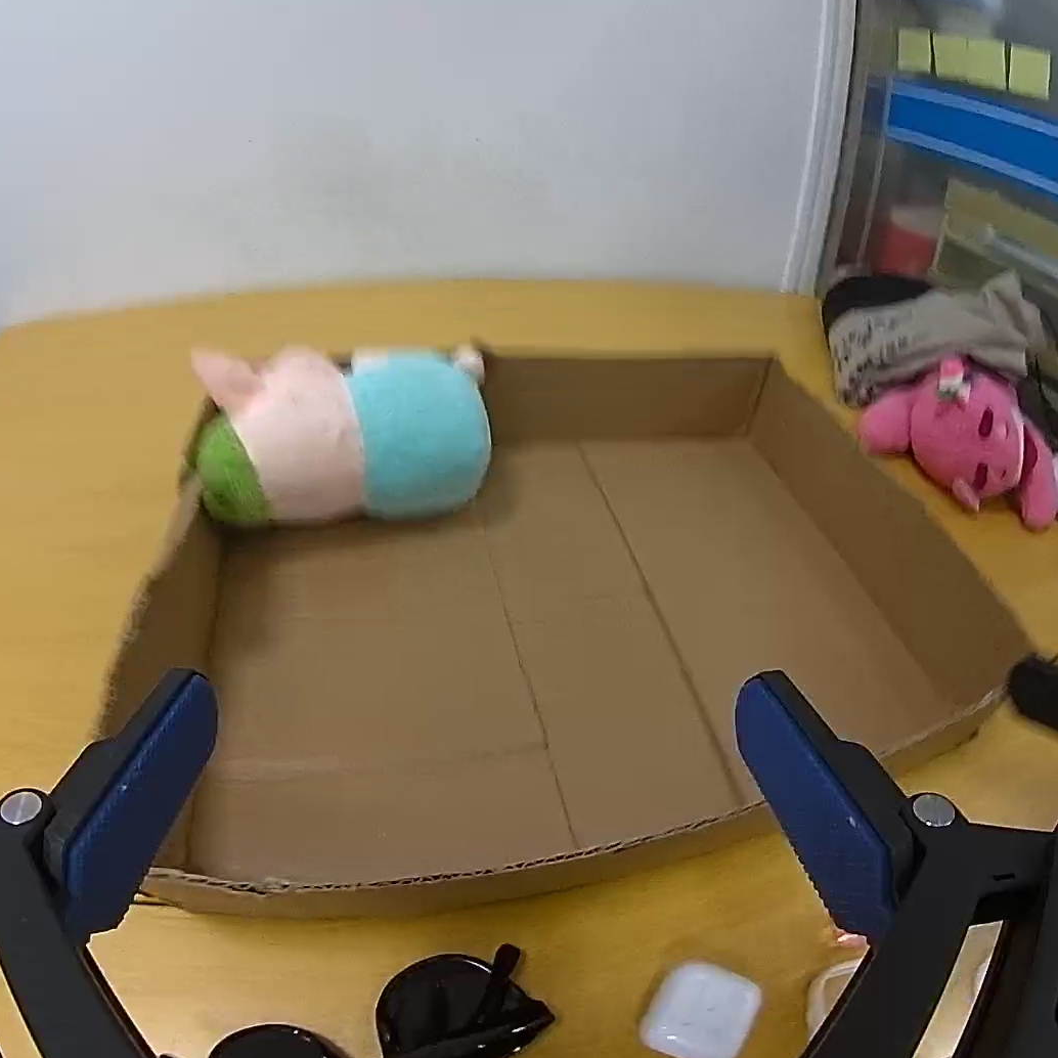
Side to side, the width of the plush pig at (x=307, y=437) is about 8.7 cm.
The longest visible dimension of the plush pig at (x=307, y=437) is 16.9 cm.
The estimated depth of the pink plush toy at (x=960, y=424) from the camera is 44.8 cm.
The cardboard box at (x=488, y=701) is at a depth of 30.0 cm.
